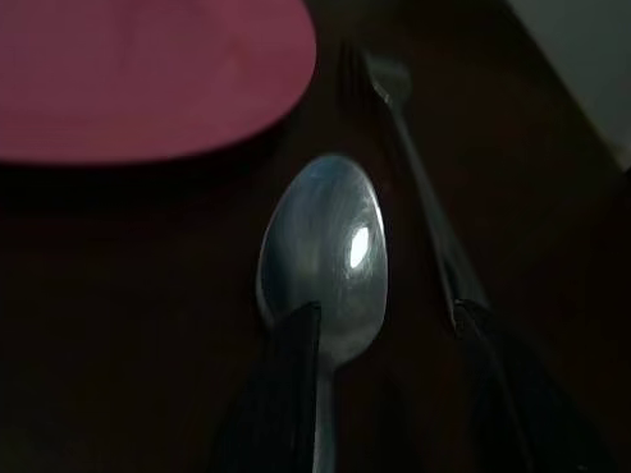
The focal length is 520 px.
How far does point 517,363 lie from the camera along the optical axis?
7.9cm

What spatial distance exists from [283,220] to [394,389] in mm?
53

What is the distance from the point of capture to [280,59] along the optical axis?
0.185m

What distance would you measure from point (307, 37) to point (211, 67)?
0.040 m

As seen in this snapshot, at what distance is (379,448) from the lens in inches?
4.55

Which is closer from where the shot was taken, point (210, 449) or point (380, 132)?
point (210, 449)

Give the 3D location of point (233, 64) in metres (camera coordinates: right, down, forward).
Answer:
(-0.028, -0.060, 0.183)

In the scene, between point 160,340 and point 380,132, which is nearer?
point 160,340

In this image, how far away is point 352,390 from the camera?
0.130 meters

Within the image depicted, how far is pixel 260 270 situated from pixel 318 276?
0.016m

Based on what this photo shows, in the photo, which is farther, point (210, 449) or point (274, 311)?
point (274, 311)

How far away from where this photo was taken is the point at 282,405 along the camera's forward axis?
2.89 inches

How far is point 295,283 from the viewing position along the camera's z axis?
0.423 ft

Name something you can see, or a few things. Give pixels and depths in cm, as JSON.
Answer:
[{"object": "fork", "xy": [414, 169], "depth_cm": 20.9}, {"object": "spoon", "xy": [325, 260], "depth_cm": 13.0}]

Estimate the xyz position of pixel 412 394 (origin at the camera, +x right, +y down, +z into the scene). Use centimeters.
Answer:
(2.5, 4.1, 13.2)

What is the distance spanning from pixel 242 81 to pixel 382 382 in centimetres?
10.7

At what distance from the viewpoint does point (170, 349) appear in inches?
4.43

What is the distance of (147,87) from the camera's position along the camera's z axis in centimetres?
15.8
